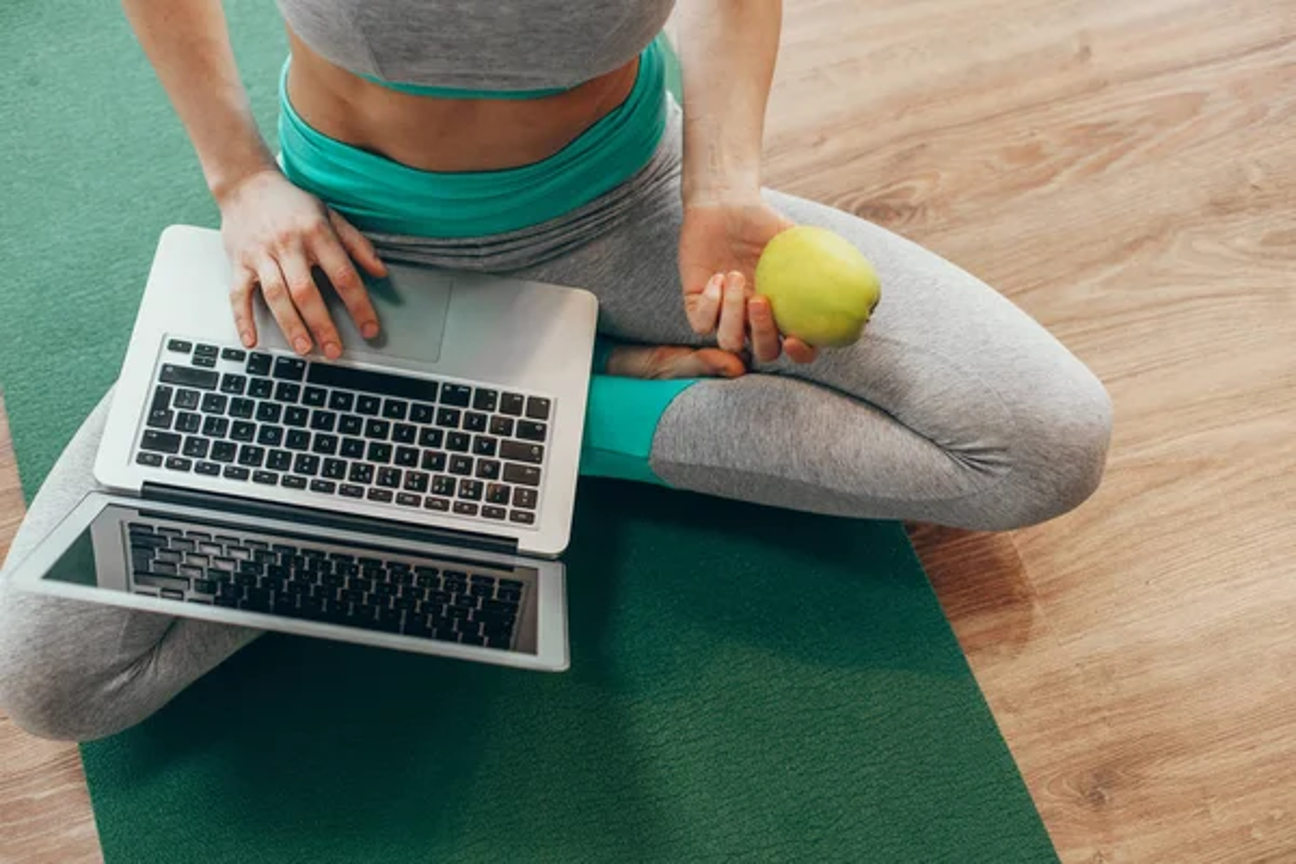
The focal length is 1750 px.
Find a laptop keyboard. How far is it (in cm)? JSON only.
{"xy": [346, 430], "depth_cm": 116.6}
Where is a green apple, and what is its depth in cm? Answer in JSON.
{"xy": [817, 286], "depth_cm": 109.6}
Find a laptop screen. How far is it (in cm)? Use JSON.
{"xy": [303, 577], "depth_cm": 113.6}
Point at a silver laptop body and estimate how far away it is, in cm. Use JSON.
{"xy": [342, 465], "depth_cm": 116.0}
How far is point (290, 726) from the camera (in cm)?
129.6
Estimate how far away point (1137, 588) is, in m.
1.398
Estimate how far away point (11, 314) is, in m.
1.392
